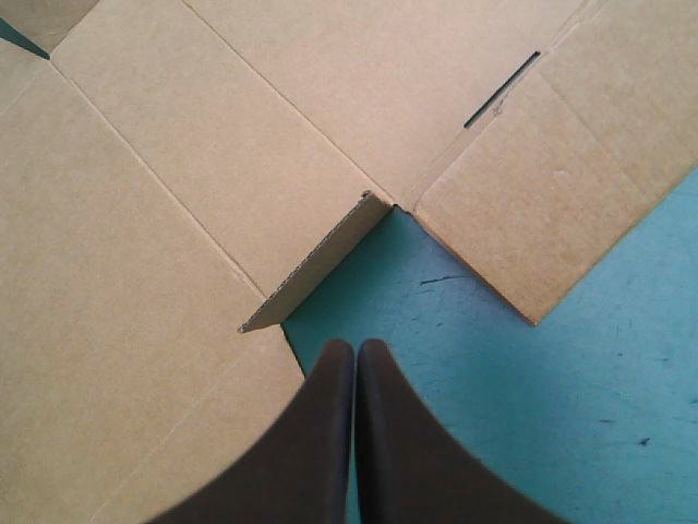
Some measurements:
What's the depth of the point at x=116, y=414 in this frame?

35.0 cm.

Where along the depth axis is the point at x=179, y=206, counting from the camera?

36.1 cm.

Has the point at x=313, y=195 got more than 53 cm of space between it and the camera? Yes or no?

No.

